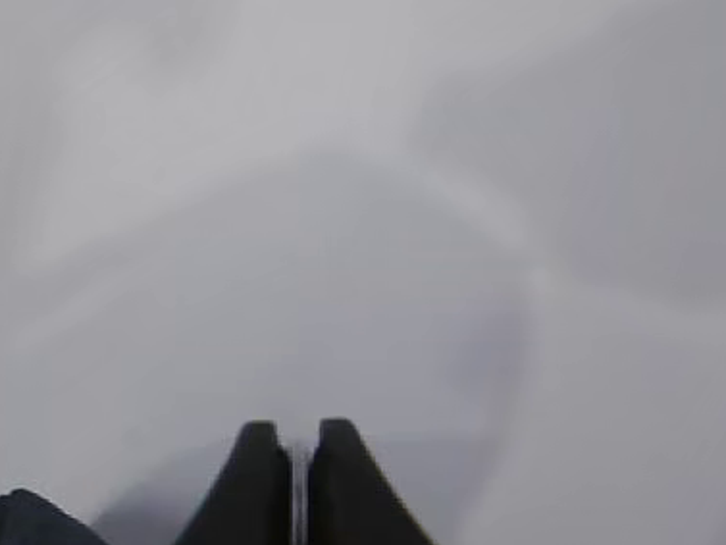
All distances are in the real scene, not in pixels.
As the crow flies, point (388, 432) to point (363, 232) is 6.5cm.
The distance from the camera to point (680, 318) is 26.6cm.
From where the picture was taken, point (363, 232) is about 29.3cm away.
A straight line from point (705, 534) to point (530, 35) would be 16.0cm long.
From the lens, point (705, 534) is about 23.2cm away.
